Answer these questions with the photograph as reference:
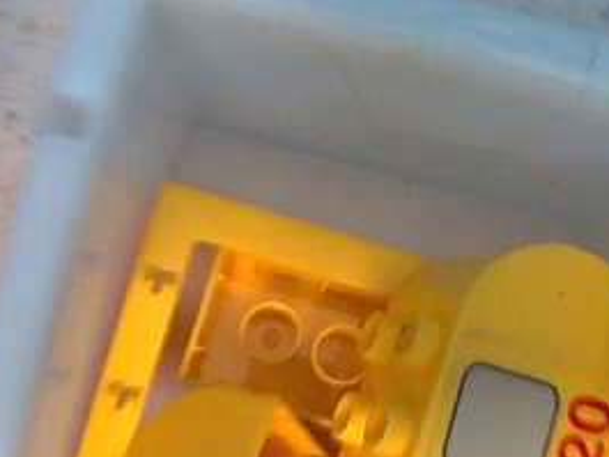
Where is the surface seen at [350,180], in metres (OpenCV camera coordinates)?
(0.011, -0.011, 0.220)

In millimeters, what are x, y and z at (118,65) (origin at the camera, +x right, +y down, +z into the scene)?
(-30, -26, 145)

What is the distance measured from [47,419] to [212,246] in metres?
0.056

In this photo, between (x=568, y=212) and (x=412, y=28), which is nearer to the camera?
(x=412, y=28)

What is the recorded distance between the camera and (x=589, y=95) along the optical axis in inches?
5.89

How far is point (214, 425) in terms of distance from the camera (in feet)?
0.551

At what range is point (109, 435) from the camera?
0.173m

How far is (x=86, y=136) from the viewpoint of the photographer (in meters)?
0.143

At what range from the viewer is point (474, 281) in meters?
0.153

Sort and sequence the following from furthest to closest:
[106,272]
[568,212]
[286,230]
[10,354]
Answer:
[568,212]
[286,230]
[106,272]
[10,354]

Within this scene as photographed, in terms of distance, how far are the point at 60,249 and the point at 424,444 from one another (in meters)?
0.066

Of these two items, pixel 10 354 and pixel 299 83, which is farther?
pixel 299 83

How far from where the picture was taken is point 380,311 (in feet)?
0.569

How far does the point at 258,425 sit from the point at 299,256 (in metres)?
0.037

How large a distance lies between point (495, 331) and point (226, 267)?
60 mm

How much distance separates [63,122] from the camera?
0.143m

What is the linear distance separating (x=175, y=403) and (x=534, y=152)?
0.277 ft

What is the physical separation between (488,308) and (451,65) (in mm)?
40

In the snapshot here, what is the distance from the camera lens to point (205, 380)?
0.184 meters

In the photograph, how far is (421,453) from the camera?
0.146 m

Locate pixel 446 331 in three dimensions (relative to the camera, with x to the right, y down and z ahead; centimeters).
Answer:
(2.4, 1.7, 15.1)

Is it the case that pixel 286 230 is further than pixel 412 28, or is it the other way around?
pixel 286 230

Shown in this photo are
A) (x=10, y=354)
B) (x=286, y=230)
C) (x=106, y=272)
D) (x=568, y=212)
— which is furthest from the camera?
(x=568, y=212)
